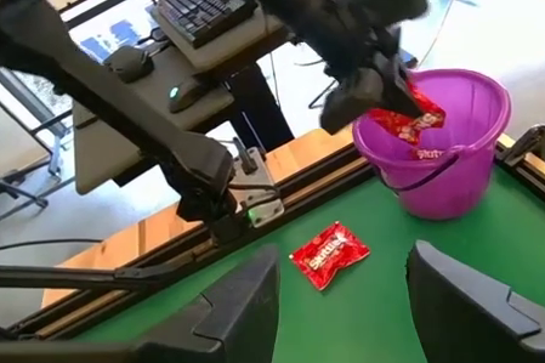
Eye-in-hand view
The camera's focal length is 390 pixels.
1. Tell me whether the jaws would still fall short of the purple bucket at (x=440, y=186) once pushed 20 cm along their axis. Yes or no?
Yes
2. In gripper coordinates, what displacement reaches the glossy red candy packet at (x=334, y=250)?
It's 1.9 cm right, 19.4 cm down and 35.3 cm forward.
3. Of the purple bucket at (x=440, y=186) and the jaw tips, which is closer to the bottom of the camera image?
The jaw tips are nearer the bottom of the camera image than the purple bucket at (x=440, y=186).
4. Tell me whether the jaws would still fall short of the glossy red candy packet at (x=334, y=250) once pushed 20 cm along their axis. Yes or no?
Yes
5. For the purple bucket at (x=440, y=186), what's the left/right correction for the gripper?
Just about 12.5 cm right.
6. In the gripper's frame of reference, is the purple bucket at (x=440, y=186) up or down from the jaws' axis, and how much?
The gripper's vertical error to the purple bucket at (x=440, y=186), expressed in its own frame, is 8.5 cm down.
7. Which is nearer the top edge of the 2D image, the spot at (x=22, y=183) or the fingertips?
The spot at (x=22, y=183) is closer to the top edge than the fingertips.
